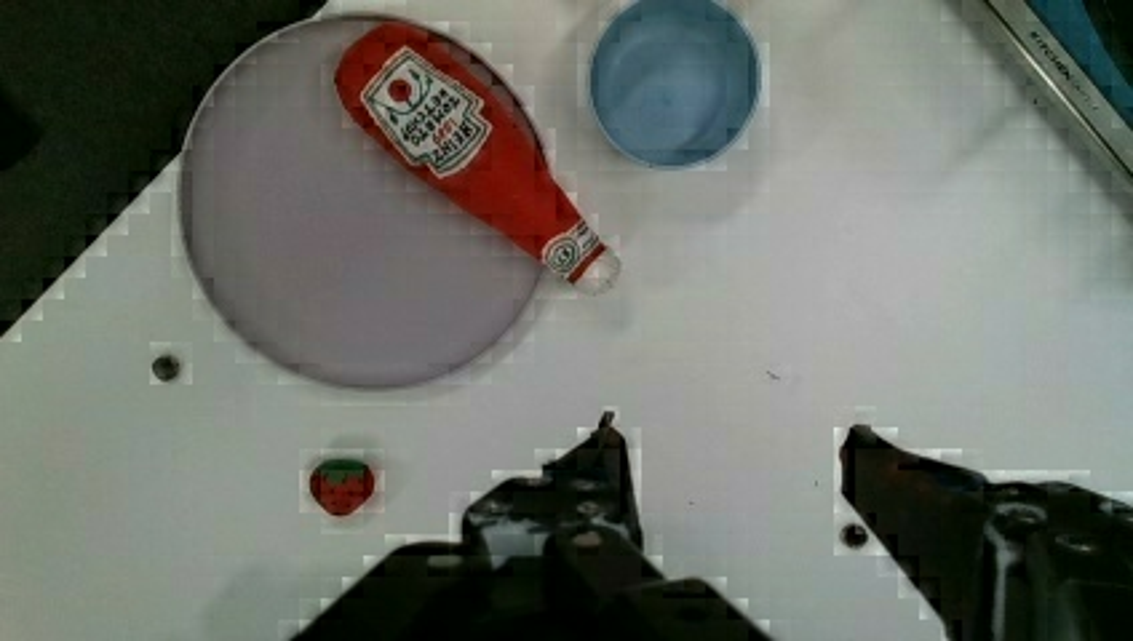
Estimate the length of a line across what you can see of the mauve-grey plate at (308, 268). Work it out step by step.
True size ~ 22.9 cm
Edges: (233, 68), (437, 378)
Apparent size = sqrt((437 - 233)**2 + (378 - 68)**2) = 371 px
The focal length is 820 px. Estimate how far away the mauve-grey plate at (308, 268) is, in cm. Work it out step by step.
Depth = focal length * true size / apparent size = 820 * 22.9 / 371 = 50.6 cm
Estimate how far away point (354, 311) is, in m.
0.544
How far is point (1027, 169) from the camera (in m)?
0.551
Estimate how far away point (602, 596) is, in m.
0.092
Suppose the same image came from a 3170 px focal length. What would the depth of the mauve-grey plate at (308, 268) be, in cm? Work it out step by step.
Depth = focal length * true size / apparent size = 3170 * 22.9 / 371 = 195.7 cm
